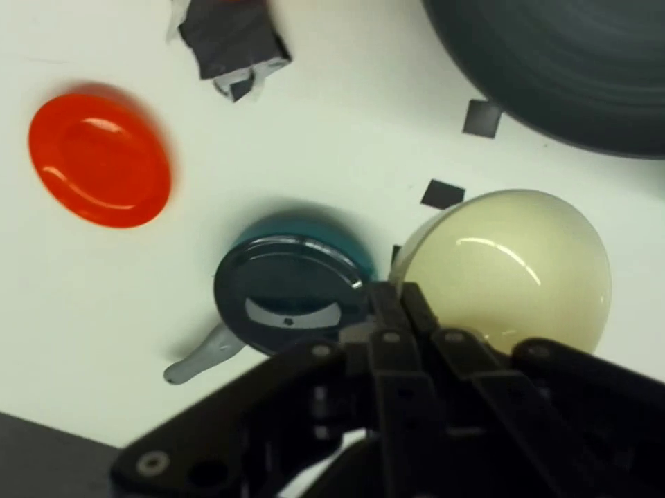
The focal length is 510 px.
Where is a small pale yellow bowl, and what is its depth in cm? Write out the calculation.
Position in the image: (519, 260)
Edges: (420, 227), (609, 309)
Size in pixels = √((609 − 420)² + (309 − 227)²) = 206 px
Actual size ≈ 7.4 cm
Distance from the camera = focal length × actual size / size in pixels = 510 × 7.4 / 206 = 18.3 cm
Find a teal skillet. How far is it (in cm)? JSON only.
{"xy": [295, 290], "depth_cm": 33.7}
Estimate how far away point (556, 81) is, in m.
0.250
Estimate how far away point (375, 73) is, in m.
0.277
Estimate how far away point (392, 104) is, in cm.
28.5
